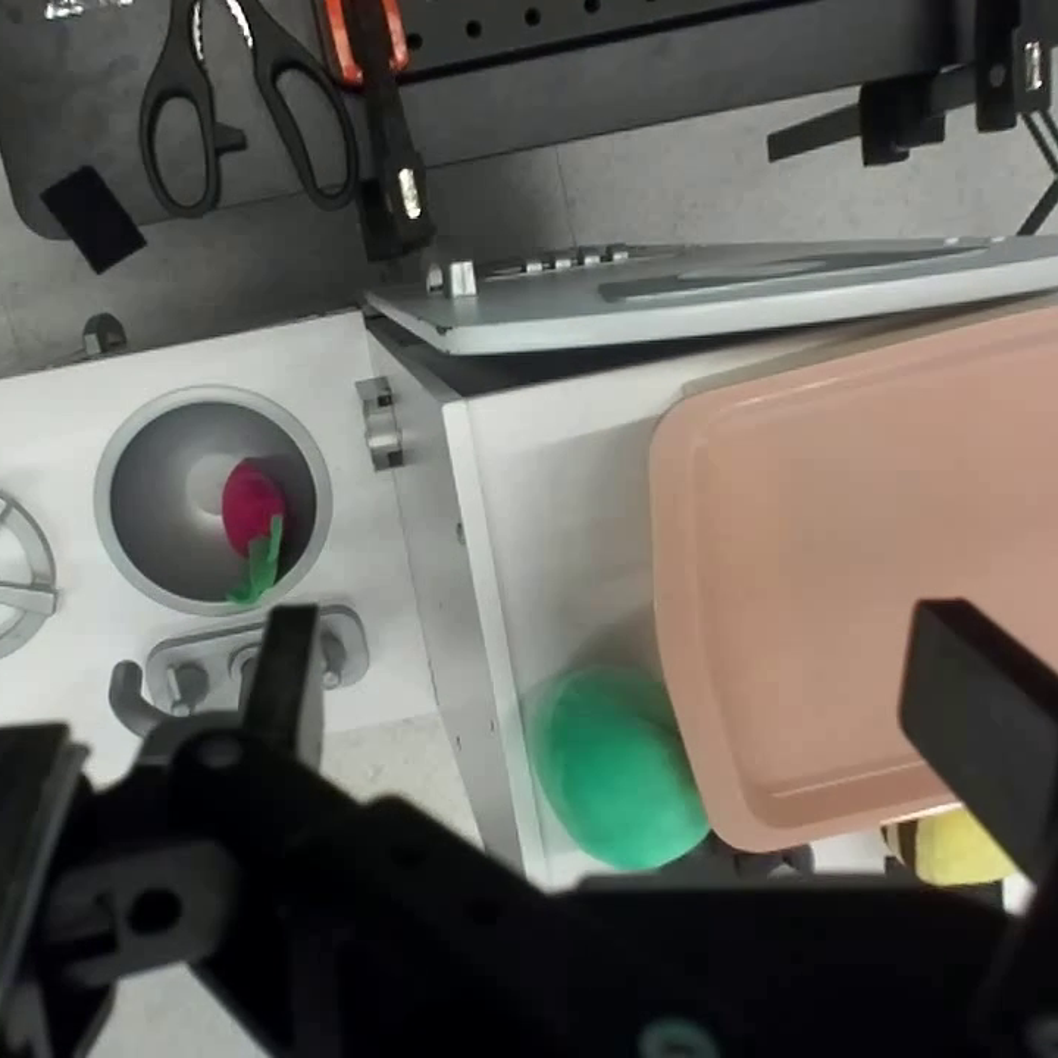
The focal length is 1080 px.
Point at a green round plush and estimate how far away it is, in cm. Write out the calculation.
Position in the image: (606, 739)
Endpoints: (543, 792), (682, 747)
Span in pixels = sqrt((682 - 543)**2 + (792 - 747)**2) = 146 px
Physical span ~ 4.9 cm
Depth = focal length * physical span / span in pixels = 1080 * 4.9 / 146 = 36.2 cm
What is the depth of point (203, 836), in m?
0.11
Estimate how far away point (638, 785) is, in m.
0.34
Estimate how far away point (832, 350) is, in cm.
32.3
